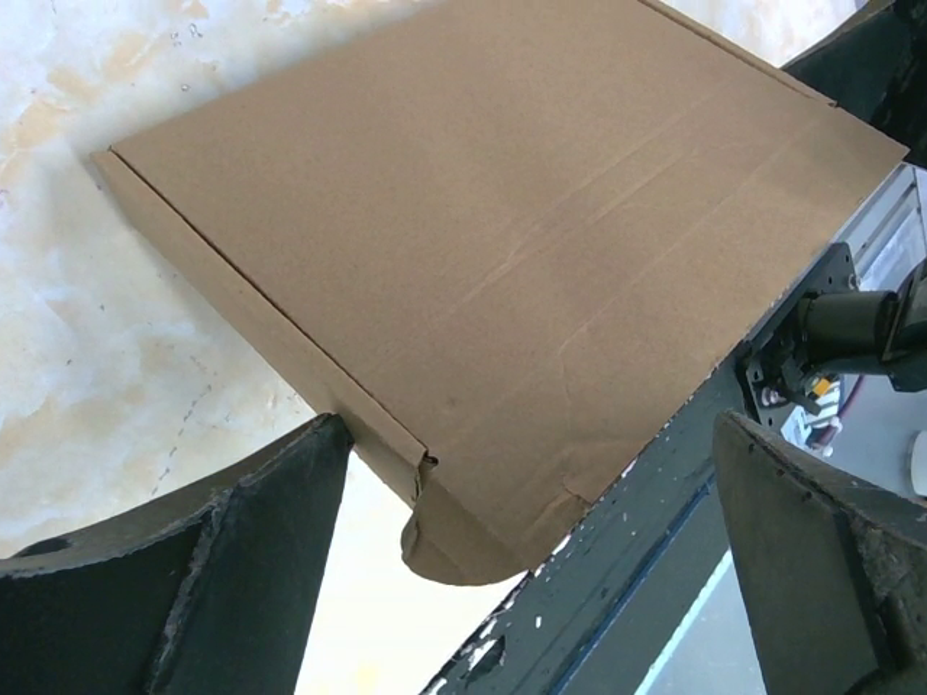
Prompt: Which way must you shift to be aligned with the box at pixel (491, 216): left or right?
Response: The answer is left.

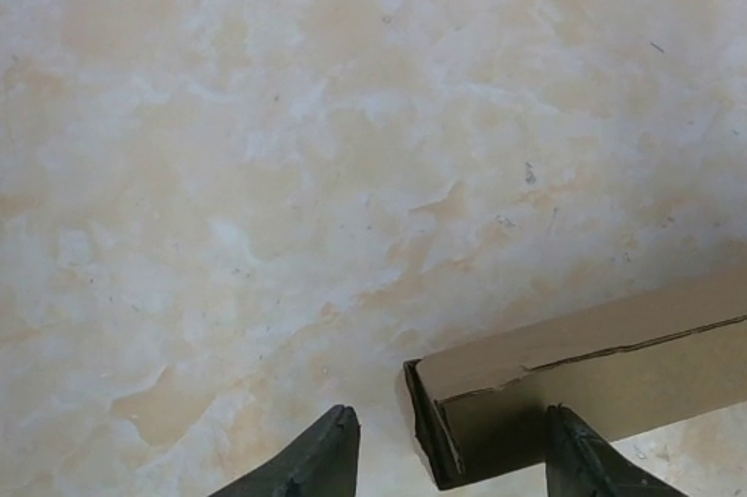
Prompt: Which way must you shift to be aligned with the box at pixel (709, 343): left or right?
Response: The answer is right.

